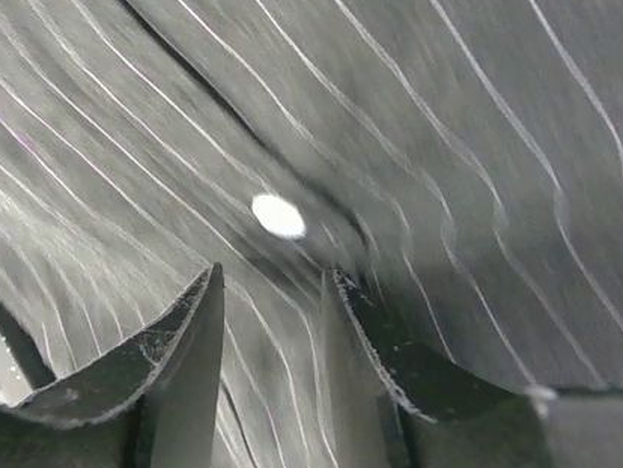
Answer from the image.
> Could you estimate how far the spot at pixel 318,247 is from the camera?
Approximately 5.5 in
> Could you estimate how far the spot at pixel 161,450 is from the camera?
Approximately 3.0 in
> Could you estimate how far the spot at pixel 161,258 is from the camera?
Approximately 6.6 in
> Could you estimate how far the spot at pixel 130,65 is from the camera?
Approximately 5.3 in
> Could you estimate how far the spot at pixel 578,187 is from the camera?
Approximately 4.0 in
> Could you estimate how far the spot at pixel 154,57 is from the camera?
Approximately 5.2 in
